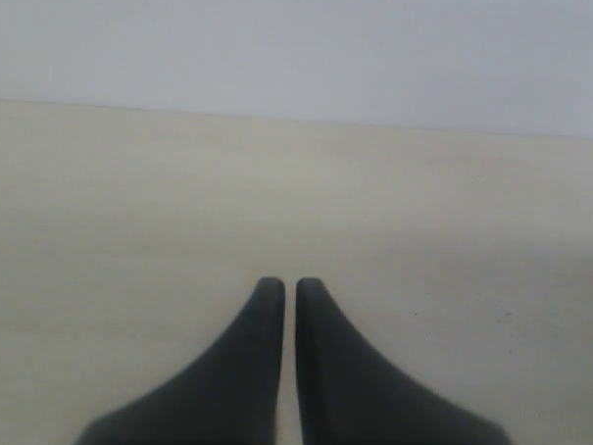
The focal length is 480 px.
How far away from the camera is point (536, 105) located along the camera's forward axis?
66.4cm

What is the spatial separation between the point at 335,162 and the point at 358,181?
1.91 inches

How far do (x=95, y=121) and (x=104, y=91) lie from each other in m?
0.048

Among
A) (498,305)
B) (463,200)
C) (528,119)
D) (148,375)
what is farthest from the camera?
(528,119)

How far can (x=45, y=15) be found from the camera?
58.2cm

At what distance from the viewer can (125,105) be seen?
659 millimetres

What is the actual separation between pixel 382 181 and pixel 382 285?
0.179 metres

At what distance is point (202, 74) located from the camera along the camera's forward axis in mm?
630

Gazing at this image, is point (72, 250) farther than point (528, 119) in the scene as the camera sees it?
No

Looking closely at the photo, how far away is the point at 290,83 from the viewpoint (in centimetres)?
63.9

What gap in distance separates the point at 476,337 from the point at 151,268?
0.267 m

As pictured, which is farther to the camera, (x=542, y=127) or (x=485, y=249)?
(x=542, y=127)

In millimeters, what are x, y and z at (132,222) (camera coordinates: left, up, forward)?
(155, 0, 459)

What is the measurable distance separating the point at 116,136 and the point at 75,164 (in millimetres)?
77

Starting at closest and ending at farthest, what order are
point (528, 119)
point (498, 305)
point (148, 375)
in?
point (148, 375) < point (498, 305) < point (528, 119)

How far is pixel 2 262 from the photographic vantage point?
1.321ft

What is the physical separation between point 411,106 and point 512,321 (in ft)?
1.186

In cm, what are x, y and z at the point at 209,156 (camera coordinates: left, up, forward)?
(10.4, 7.9, 57.4)

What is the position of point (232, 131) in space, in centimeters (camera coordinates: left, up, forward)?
(8.4, 12.0, 63.3)

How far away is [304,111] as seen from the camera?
0.666 m

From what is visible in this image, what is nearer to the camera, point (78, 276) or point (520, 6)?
point (78, 276)

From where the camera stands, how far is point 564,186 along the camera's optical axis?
1.909 feet

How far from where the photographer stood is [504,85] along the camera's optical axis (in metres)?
0.644
